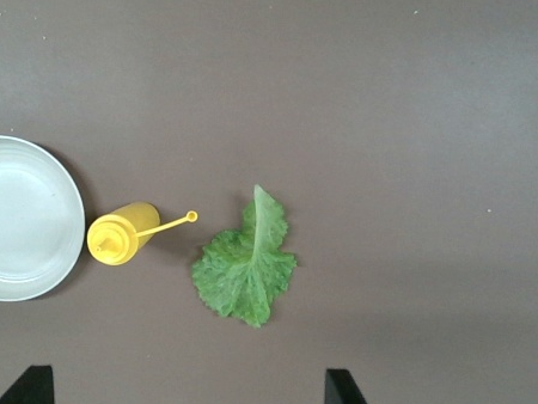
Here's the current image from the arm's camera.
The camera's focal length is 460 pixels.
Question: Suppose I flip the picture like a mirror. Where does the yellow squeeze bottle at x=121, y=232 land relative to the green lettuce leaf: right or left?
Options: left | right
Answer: right

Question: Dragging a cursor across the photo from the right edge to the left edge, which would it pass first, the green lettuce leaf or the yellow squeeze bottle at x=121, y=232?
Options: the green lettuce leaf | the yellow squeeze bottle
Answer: the green lettuce leaf

